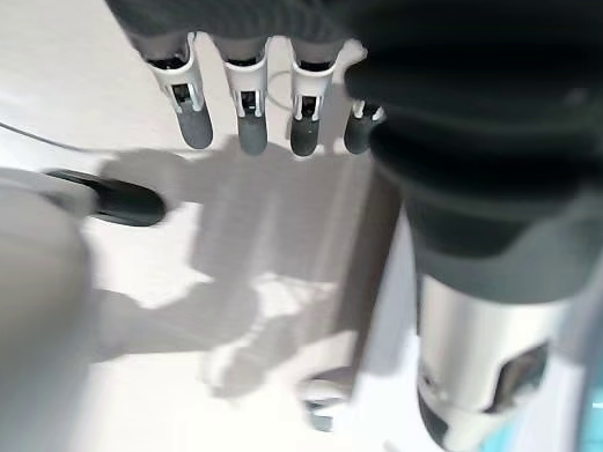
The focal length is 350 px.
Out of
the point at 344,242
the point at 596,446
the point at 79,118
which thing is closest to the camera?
the point at 596,446

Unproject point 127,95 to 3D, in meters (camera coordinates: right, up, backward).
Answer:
(-0.299, 0.224, -0.602)

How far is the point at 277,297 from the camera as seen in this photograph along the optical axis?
2.436 ft

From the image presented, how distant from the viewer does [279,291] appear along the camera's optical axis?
2.441 ft

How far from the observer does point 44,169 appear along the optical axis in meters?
0.552

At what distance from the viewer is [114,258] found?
1.995 ft

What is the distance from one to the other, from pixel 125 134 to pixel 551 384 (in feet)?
2.304

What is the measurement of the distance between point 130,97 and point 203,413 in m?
0.619

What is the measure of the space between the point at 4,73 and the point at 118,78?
161mm

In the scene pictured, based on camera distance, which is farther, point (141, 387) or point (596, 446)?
point (141, 387)

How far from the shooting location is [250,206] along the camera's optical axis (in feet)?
2.321

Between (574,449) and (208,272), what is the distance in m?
0.574

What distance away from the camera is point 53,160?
21.92 inches

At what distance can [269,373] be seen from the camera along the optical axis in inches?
29.44

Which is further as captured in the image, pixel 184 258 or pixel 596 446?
pixel 184 258

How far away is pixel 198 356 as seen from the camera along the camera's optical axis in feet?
2.239

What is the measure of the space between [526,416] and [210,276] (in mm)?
527

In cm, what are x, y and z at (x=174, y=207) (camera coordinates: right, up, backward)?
(-24.0, 3.5, -64.8)

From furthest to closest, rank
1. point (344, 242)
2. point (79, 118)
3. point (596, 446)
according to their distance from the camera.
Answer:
point (344, 242), point (79, 118), point (596, 446)

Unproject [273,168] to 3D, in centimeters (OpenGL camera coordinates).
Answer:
(-5.8, 11.7, -72.0)

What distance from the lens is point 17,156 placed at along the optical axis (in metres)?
0.533

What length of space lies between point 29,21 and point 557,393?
86.7 centimetres

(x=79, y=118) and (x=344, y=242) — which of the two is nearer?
(x=79, y=118)
